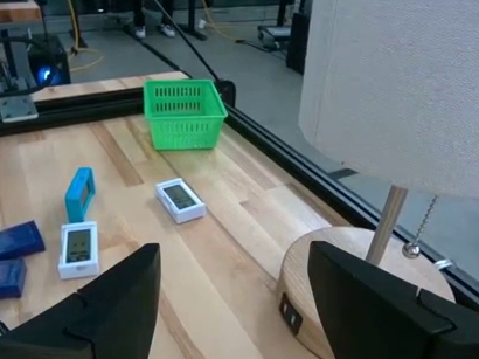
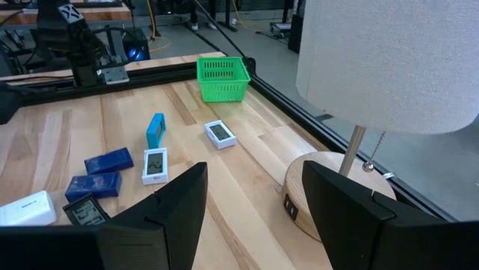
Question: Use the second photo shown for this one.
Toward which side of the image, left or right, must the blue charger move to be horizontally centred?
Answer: right

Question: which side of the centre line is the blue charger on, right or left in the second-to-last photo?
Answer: left

